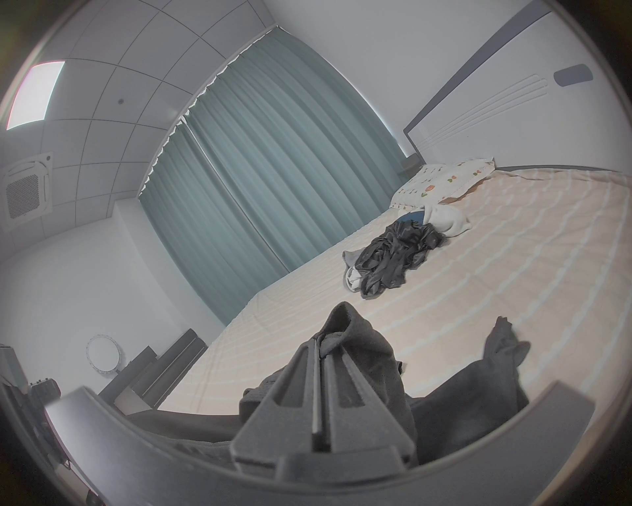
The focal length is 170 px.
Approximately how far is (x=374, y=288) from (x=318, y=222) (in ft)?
4.384

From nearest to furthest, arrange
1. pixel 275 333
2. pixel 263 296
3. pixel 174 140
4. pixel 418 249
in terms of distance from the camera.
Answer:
pixel 418 249
pixel 275 333
pixel 263 296
pixel 174 140

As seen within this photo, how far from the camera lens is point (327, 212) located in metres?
1.688

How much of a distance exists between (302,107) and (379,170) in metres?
0.990

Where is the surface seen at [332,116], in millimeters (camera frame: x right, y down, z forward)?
(164, -1316, 1365)

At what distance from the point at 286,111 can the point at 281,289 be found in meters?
1.699

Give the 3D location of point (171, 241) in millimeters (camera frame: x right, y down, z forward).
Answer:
(-2210, -184, 2142)

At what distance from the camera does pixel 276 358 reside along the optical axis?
0.493 m

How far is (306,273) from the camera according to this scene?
1.204m

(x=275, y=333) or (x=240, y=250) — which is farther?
(x=240, y=250)

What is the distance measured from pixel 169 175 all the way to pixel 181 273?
1.488m

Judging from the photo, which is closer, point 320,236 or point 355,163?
point 355,163

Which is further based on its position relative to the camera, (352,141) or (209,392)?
(352,141)

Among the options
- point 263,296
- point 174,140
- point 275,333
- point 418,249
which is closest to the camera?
point 418,249

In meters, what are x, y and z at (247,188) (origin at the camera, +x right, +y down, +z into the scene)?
(-0.737, -0.704, 1.722)

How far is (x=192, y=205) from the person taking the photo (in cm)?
189.2

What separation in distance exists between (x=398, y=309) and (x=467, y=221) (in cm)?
37.8

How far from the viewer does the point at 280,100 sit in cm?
135.6

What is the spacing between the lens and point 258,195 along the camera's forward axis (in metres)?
1.731

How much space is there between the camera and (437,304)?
0.986 feet

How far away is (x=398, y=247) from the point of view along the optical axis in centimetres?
50.9

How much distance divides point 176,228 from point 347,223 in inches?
93.15

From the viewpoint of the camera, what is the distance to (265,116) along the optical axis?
1.433 m
